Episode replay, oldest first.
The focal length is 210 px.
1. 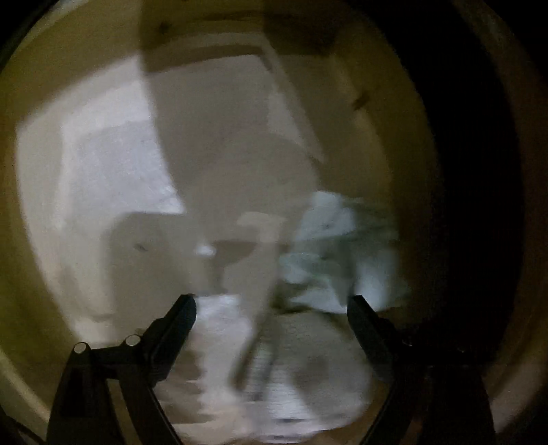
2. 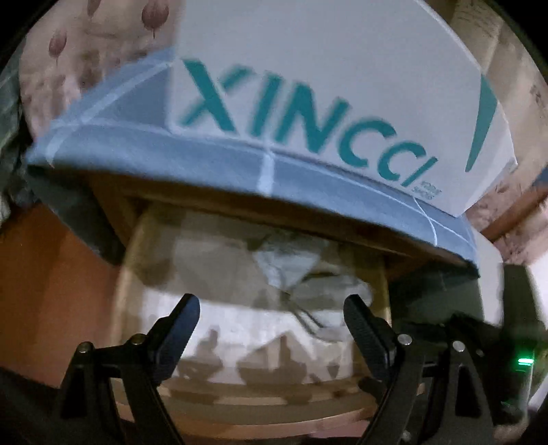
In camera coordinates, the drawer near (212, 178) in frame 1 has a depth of 9 centimeters.
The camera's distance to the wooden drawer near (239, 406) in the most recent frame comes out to 20 centimeters.
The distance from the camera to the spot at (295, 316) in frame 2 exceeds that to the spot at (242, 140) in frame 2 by 21 centimeters.
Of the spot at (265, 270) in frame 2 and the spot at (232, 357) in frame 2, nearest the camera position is the spot at (232, 357) in frame 2.
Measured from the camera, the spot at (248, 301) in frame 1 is 11 centimeters away.
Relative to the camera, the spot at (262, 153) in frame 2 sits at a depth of 8 centimeters.
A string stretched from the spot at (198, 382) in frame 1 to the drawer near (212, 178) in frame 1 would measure 12 centimeters.
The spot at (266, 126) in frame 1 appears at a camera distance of 10 centimeters.
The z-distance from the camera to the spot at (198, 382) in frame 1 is 10 centimeters.
